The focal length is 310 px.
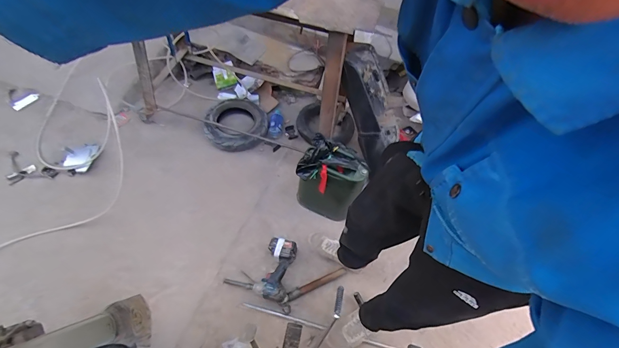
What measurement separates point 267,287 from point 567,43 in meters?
1.253

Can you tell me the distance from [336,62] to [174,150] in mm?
1057

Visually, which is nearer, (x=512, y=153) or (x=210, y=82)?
(x=512, y=153)

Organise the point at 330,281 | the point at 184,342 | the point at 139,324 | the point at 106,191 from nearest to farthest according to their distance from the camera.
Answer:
1. the point at 139,324
2. the point at 184,342
3. the point at 330,281
4. the point at 106,191

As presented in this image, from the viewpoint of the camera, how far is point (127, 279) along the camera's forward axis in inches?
51.86

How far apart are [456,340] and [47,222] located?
77.07 inches

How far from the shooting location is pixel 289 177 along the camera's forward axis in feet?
5.458

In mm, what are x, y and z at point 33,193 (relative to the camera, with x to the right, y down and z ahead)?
(-1395, 97, 1570)

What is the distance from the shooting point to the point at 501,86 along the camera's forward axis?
0.201 metres

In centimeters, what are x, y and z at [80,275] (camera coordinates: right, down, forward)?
(-95.9, 42.5, 130.1)

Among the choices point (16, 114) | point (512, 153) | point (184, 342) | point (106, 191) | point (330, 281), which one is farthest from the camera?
point (16, 114)

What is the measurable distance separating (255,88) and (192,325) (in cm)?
140.3

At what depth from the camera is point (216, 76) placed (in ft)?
7.067

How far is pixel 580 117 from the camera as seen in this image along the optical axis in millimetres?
165

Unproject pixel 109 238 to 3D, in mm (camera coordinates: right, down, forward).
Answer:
(-889, 287, 1383)

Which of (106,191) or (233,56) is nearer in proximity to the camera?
(106,191)

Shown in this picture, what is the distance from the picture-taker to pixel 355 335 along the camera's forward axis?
1224 mm

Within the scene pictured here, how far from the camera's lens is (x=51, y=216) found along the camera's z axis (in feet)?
4.900

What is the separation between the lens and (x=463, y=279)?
1.875ft

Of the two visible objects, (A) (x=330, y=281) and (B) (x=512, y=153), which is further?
(A) (x=330, y=281)

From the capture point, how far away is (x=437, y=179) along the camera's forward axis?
0.339 meters

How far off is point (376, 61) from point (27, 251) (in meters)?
1.801

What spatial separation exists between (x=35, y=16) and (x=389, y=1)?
2.426 meters
